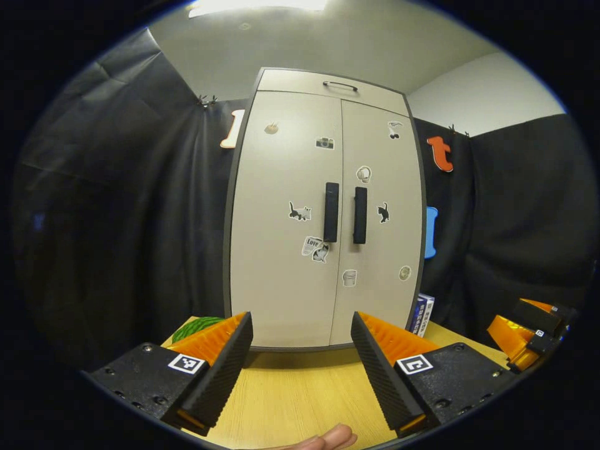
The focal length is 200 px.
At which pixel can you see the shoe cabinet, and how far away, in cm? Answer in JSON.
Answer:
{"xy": [326, 213], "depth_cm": 37.5}

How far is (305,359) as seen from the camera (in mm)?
475

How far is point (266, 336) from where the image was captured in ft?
1.22

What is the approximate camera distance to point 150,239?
65.6cm

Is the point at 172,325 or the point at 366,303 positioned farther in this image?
the point at 172,325

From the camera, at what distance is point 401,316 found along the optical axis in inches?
16.47

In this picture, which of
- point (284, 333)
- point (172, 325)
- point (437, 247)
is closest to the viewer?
point (284, 333)

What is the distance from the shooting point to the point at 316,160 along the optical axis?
40.0cm

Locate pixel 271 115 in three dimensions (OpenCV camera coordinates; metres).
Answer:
(-0.066, -0.284, 0.392)

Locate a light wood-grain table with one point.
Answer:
[292,394]

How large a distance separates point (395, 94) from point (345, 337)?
799 mm

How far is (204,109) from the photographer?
888 mm

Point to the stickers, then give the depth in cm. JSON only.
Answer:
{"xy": [313, 245], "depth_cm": 39.4}

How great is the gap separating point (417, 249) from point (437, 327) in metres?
0.54

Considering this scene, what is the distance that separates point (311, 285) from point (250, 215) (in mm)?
202

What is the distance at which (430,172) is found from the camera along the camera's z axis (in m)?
0.85

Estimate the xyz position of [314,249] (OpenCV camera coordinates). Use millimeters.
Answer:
(29, 56, 394)

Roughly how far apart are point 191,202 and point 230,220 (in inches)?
24.71

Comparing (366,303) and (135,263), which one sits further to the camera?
(135,263)

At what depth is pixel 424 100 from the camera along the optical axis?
1.51m
